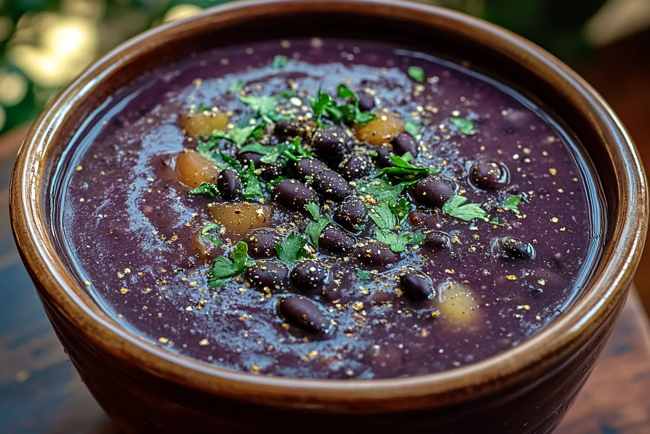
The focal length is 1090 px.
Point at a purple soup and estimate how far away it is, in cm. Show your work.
Location: (329, 210)
Edge pixels: (52, 198), (602, 225)
Span in pixels = √((602 - 52)² + (225 - 198)²) = 551 px
Real span ≈ 14.2 cm
Distance from the camera = focal length × real span / span in pixels = 1090 × 14.2 / 551 = 28.1 cm
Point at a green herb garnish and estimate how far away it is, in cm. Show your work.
Location: (406, 170)
Edge pixels: (379, 170), (439, 171)
Span in pixels = √((439 - 379)² + (171 - 170)²) = 60 px
Real span ≈ 1.6 cm
Distance from the camera = focal length × real span / span in pixels = 1090 × 1.6 / 60 = 29.1 cm
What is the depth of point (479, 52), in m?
0.335
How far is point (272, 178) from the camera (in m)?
0.288
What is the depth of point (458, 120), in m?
0.316
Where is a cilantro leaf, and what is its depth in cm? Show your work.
Location: (382, 189)
Edge pixels: (357, 189), (411, 183)
Span in pixels = √((411 - 357)² + (189 - 183)²) = 54 px
Real span ≈ 1.4 cm
Distance from the camera = focal length × real span / span in pixels = 1090 × 1.4 / 54 = 28.3 cm
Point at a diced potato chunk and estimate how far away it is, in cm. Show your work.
Location: (241, 217)
Edge pixels: (210, 217), (272, 217)
Span in pixels = 272 - 210 = 62 px
Real span ≈ 1.6 cm
Distance from the camera = focal length × real span / span in pixels = 1090 × 1.6 / 62 = 28.1 cm
